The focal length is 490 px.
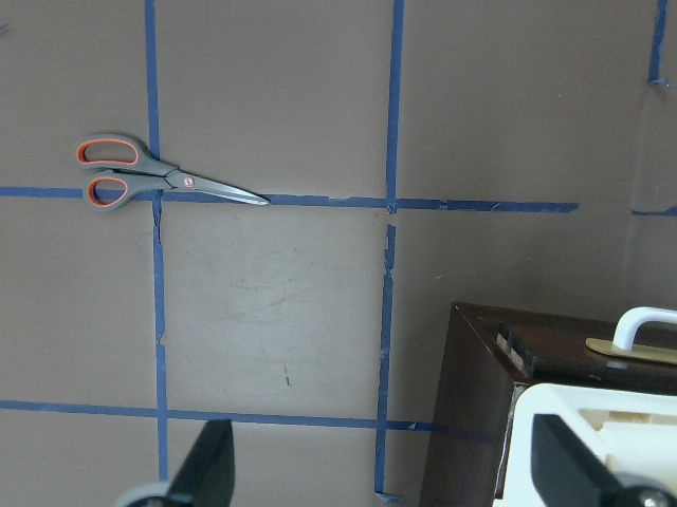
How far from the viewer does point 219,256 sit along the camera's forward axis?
0.506 meters

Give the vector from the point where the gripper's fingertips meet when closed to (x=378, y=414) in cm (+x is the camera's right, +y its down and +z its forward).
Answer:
(2.6, 11.6, 36.5)

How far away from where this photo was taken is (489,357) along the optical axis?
36.4 centimetres

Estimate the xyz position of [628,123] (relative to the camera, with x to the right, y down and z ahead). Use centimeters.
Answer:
(27.5, -12.5, 47.0)

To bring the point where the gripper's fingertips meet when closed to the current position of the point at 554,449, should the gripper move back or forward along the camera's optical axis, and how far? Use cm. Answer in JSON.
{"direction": "back", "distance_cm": 3.0}

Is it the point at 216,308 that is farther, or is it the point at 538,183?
the point at 216,308

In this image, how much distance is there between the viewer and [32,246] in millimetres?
513

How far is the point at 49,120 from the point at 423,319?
1.414 feet

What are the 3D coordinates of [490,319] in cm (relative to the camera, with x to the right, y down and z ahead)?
(13.5, 6.2, 45.0)

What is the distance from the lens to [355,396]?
20.60 inches

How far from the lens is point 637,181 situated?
0.478 metres

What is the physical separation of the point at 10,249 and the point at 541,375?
52.5cm

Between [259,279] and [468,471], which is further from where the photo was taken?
[259,279]

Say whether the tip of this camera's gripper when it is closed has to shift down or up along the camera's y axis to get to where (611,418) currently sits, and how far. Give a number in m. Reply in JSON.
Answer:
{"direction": "down", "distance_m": 0.035}

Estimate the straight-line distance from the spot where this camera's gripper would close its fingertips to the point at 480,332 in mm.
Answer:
265

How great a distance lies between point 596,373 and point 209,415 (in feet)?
1.292

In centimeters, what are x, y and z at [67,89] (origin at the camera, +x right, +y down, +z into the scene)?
(-27.5, -16.3, 48.7)

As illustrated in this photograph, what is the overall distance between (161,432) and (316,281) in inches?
9.64

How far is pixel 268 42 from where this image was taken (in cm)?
47.3

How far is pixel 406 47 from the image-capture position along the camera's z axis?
468 mm

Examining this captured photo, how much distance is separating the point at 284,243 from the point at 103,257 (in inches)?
7.53

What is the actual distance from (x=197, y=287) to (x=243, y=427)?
0.531 ft

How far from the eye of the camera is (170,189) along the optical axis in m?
0.495

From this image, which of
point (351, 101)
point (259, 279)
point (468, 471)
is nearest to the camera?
point (468, 471)

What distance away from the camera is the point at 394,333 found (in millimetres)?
511

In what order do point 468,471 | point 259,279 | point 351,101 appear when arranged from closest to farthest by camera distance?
point 468,471
point 351,101
point 259,279

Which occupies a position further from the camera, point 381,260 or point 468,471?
point 381,260
